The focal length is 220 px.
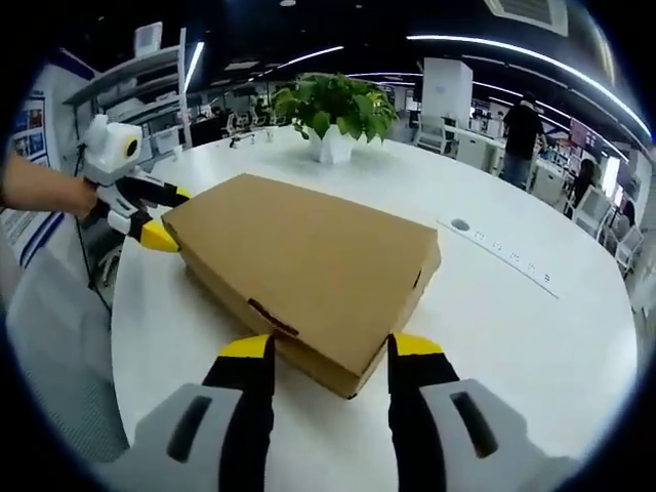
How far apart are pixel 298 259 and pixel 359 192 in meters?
0.355

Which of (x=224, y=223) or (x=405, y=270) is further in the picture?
(x=224, y=223)

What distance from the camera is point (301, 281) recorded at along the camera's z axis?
137 mm

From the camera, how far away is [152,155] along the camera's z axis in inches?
60.60

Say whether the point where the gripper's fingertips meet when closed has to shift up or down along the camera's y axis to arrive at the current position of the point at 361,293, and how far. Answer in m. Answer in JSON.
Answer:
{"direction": "up", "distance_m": 0.024}

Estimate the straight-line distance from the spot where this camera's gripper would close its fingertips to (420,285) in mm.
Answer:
64

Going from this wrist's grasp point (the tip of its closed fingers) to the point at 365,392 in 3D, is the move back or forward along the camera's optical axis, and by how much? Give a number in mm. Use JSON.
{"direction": "forward", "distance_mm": 24}

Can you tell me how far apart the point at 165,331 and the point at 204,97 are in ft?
23.289

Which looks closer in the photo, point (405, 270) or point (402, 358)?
point (402, 358)

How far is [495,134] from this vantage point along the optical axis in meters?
3.323

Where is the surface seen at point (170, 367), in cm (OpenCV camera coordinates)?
(-16.6, 13.2, 15.2)

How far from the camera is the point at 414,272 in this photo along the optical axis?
141mm

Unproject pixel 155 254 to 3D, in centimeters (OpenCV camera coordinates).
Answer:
(-31.6, 2.3, 30.0)

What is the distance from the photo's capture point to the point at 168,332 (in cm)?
18.6

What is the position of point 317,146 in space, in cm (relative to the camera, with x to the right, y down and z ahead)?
(-3.7, -30.7, 63.9)

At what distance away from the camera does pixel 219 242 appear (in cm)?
17.4

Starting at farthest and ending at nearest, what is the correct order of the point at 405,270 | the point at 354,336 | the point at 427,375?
the point at 405,270, the point at 354,336, the point at 427,375

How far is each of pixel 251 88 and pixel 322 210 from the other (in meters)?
7.154

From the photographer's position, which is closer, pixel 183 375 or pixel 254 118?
pixel 183 375

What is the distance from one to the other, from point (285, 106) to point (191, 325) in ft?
2.011

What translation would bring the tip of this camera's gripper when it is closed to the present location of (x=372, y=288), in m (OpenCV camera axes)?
(0.016, -0.027, 0.002)

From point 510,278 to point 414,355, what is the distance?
29.8 cm

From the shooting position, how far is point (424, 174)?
23.42 inches

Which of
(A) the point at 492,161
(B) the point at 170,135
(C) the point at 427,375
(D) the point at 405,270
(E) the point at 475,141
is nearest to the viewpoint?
(C) the point at 427,375

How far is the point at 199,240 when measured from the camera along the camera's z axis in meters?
0.178

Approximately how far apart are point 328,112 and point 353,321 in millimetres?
565

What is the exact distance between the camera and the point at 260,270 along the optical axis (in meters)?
0.147
